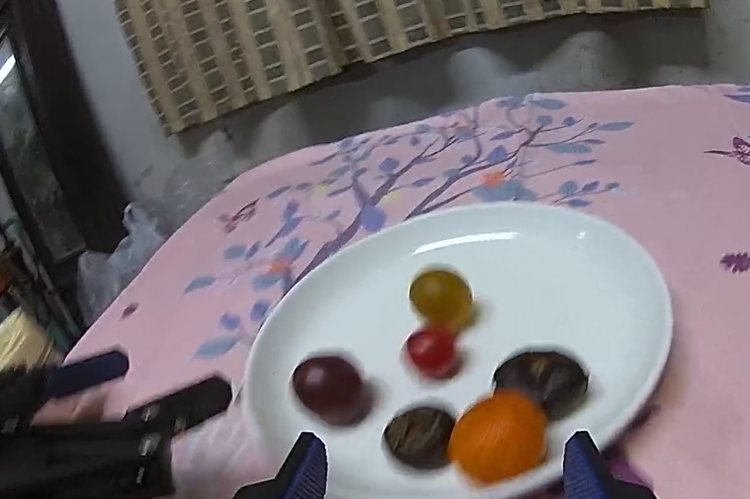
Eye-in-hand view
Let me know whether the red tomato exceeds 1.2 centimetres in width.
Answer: Yes
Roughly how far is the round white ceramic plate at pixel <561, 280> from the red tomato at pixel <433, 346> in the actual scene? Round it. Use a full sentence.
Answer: The distance separating the round white ceramic plate at pixel <561, 280> and the red tomato at pixel <433, 346> is roughly 10 centimetres.
